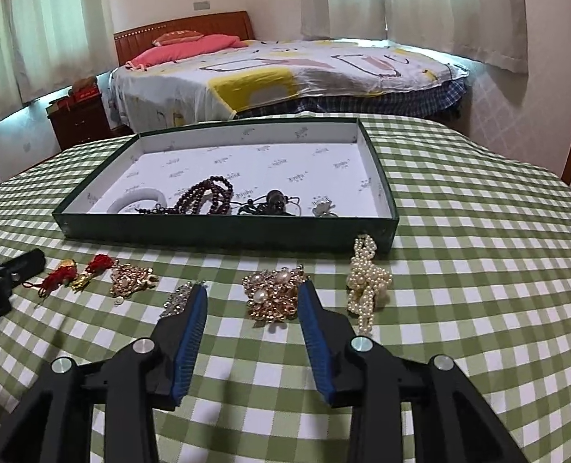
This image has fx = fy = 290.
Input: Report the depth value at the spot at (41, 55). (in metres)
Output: about 1.279 m
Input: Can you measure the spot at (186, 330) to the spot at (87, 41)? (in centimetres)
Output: about 266.4 cm
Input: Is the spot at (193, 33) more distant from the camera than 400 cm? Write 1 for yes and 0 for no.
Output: 0
